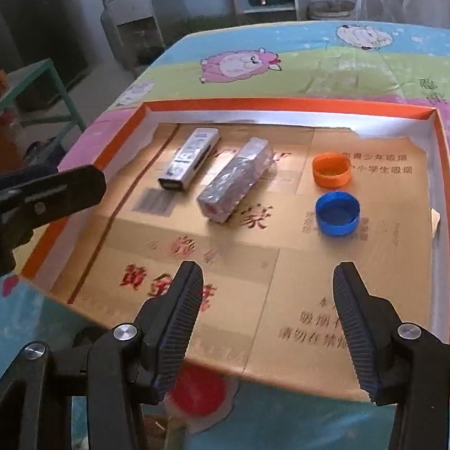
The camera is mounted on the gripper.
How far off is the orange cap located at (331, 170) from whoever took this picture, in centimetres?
25.2 centimetres
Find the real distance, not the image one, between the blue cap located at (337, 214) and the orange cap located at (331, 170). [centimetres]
4.9 centimetres
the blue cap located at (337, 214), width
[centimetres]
3.0 centimetres
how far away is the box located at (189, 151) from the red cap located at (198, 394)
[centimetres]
20.2 centimetres
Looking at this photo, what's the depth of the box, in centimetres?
28.5 centimetres
